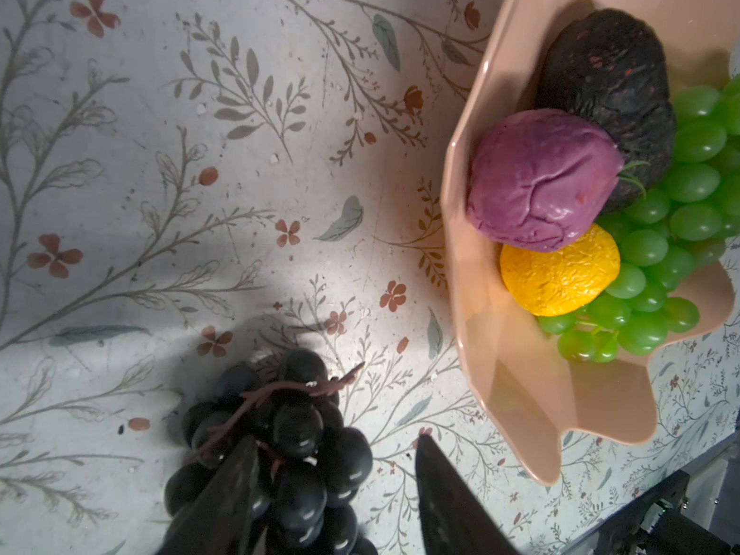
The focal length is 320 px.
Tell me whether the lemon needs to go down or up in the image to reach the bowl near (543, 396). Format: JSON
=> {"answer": "down"}
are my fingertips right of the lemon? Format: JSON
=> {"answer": false}
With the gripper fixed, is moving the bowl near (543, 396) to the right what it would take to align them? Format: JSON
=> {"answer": false}
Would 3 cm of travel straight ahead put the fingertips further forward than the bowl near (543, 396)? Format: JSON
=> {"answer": false}
